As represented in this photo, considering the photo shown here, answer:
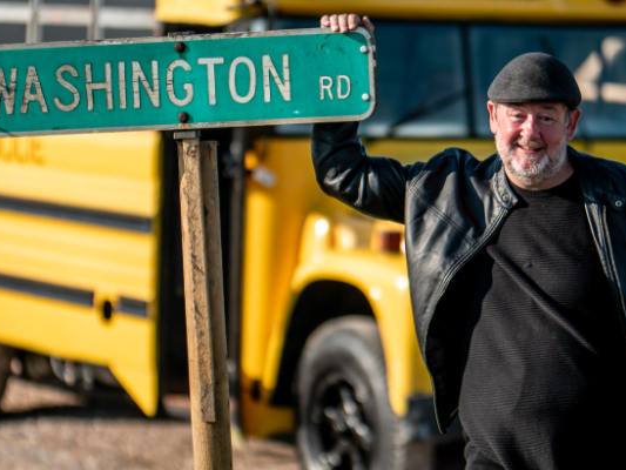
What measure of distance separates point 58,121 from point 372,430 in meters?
3.93

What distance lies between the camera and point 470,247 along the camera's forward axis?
570 cm

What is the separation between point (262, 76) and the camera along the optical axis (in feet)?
18.1

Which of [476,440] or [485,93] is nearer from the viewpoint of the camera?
[476,440]

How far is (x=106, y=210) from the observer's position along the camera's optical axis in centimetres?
1055

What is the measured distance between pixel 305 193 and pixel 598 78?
1.51 meters

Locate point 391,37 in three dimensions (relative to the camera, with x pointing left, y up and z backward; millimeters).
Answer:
(-321, 806, -10253)

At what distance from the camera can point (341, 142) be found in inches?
232

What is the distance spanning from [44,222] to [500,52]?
6.97 ft

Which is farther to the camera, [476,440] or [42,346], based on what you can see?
[42,346]

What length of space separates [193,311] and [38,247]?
566 centimetres

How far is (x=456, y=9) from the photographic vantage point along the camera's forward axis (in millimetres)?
10444

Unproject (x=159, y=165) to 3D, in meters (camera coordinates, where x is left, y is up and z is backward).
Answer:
(0.62, 0.28, -10.17)

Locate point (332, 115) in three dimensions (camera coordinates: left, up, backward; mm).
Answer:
(-44, 262, -5527)

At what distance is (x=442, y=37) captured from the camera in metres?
10.4

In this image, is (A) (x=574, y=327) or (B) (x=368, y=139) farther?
(B) (x=368, y=139)

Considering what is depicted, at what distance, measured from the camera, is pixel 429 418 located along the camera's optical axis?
8792mm

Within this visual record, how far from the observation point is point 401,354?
8831 millimetres

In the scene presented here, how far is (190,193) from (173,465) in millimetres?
5971

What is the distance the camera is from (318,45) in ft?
18.1

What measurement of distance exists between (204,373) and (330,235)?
448 centimetres
